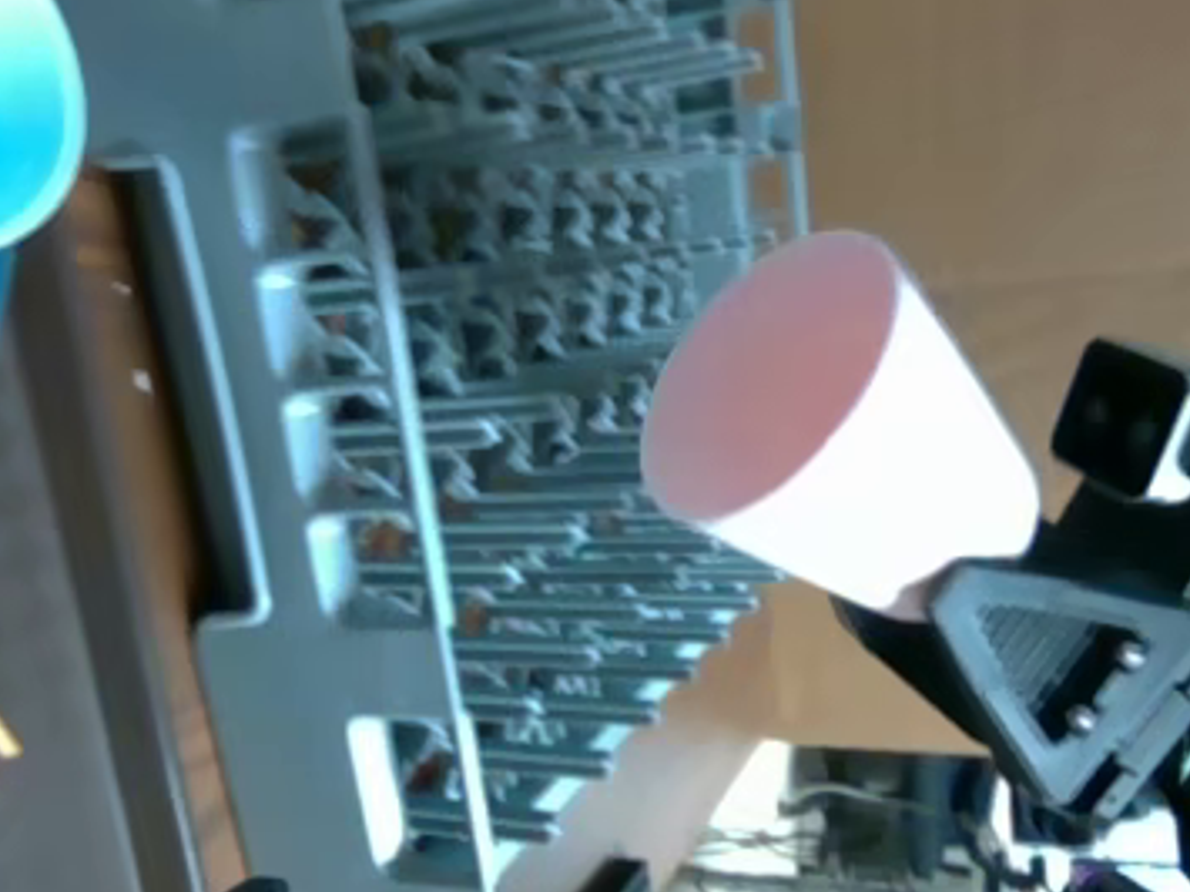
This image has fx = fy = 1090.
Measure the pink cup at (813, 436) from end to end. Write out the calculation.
True size ≈ 8.7 cm
Endpoints: (720, 295), (923, 600)
Size in the image = sqrt((923 - 720)^2 + (600 - 295)^2) = 366 px
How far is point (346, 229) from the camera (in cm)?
32.1
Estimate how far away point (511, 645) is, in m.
0.483
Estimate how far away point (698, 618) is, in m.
0.673
